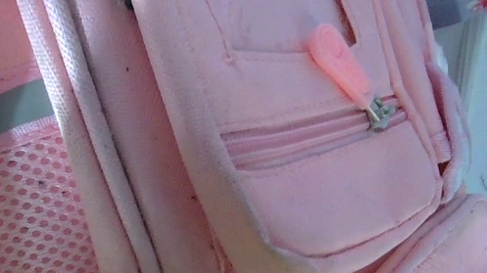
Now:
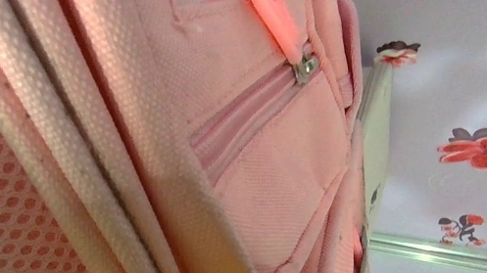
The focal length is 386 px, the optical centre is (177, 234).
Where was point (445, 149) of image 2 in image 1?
out of view
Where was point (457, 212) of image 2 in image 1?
out of view
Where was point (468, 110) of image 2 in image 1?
out of view
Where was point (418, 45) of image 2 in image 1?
out of view
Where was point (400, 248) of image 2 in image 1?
out of view
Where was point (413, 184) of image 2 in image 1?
out of view
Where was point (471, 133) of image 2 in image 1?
out of view
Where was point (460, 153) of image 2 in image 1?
out of view
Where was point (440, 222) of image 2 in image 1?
out of view
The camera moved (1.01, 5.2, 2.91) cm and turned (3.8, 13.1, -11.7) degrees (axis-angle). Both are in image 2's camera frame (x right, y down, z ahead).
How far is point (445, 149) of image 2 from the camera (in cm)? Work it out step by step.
In image 1: out of view, so can't triangulate
Estimated depth ≈ 52.5 cm
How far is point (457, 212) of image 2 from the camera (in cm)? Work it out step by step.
In image 1: out of view, so can't triangulate
Estimated depth ≈ 63.1 cm
